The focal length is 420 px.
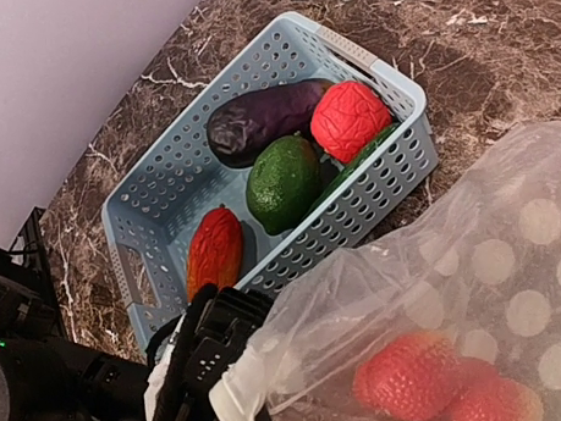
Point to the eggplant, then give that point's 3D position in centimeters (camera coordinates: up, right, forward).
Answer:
(265, 117), at (8.5, -1.3, 37.8)

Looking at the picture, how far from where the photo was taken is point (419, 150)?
302mm

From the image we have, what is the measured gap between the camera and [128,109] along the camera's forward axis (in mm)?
674

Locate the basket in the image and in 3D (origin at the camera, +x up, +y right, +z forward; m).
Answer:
[155, 193], at (0.019, -0.138, 0.452)

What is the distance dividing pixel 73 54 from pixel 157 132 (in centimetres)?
25.9

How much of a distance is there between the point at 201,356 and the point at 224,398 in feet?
0.27

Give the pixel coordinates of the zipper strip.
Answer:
(243, 382)

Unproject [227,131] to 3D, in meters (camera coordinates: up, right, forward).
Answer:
(0.074, -0.049, 0.386)

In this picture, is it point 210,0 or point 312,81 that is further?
point 210,0

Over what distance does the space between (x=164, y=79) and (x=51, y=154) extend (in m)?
0.28

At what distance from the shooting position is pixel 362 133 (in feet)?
1.08

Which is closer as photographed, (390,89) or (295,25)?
(390,89)

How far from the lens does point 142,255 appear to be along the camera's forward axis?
414 millimetres

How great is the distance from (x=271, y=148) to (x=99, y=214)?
366mm

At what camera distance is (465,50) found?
0.35 m

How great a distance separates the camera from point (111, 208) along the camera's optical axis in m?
0.43

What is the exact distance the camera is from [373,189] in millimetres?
301

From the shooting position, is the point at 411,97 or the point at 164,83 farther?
the point at 164,83

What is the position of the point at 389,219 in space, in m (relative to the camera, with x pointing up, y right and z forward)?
(-0.007, 0.090, 0.340)

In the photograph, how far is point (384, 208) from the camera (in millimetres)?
328
